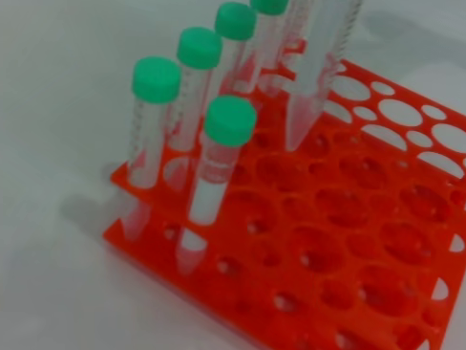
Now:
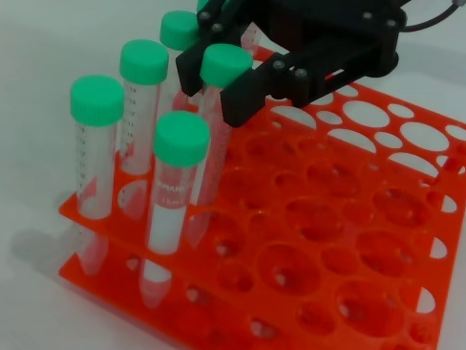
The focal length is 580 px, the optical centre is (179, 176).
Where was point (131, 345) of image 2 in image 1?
[163, 306]
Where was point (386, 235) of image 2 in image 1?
[408, 227]
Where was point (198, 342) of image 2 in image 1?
[225, 309]
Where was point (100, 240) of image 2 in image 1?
[144, 208]
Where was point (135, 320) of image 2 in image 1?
[168, 284]
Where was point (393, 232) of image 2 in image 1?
[416, 225]
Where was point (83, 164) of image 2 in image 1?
[137, 138]
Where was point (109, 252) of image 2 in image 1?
[148, 221]
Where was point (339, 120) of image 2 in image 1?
[374, 117]
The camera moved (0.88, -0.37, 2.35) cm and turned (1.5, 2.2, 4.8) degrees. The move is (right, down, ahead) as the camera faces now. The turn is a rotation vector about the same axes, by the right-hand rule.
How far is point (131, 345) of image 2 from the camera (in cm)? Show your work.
Match in image 1: (163, 306)
Lens distortion: small
Without the rotation = (163, 306) rotated by (-1.5, -2.2, -4.8) degrees = (152, 324)
Disparity in x = 152 − 131 = 21 px
Pixels from centre = 152 − 179 = -27 px
Depth = (focal length × move right − pixels from centre × move ahead) / disparity = (580 × 0.88 − (-27) × 2.35) / 21 = (510.4 − (-63.45)) / 21 = 573.85 / 21 = 27.3 cm
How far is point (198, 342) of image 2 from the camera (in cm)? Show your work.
Match in image 1: (225, 309)
Lens distortion: small
Without the rotation = (225, 309) rotated by (-1.5, -2.2, -4.8) degrees = (215, 321)
Disparity in y = 321 − 342 = -21 px
Pixels from centre = 321 − 176 = 145 px
Depth = (focal length × move down − pixels from centre × move ahead) / disparity = (580 × (-0.37) − 145 × 2.35) / (-21) = (-214.6 − 340.75) / (-21) = -555.35 / (-21) = 26.4 cm
